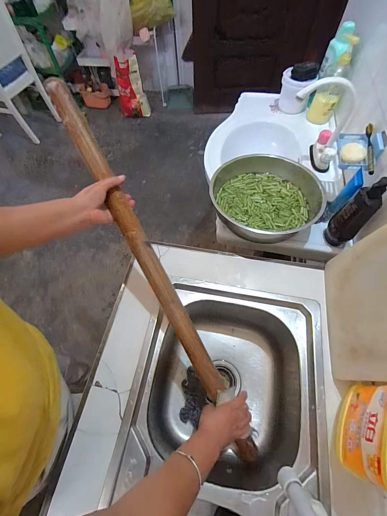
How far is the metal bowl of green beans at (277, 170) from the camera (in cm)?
69.4
